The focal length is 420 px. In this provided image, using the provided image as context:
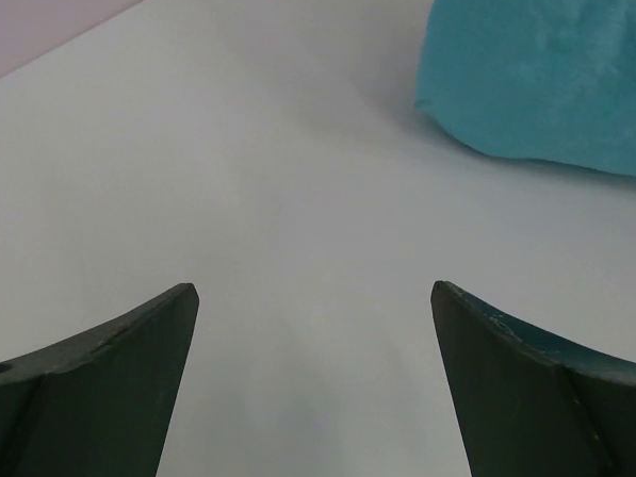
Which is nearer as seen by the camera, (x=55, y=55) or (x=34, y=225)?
(x=34, y=225)

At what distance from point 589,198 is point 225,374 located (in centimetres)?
28.0

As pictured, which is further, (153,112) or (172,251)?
(153,112)

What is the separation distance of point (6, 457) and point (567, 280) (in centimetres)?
29.4

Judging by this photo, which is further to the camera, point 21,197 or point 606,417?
point 21,197

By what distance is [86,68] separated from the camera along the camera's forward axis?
438 millimetres

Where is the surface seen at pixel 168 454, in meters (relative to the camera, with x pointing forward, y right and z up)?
(0.258, -0.094, -0.136)

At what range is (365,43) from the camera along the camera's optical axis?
391 millimetres

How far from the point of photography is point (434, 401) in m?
0.249

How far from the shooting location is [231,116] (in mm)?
375

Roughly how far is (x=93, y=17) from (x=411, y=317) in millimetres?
474

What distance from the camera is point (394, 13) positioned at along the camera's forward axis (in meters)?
0.403

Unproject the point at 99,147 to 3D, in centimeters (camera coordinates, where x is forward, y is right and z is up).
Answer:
(38.5, -20.3, 8.5)

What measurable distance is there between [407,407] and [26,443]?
223mm

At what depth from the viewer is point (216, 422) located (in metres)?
0.262

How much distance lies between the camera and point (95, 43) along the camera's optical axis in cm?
45.4

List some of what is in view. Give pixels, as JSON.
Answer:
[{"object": "teal t-shirt", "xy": [547, 82]}]

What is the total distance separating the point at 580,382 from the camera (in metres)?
0.067
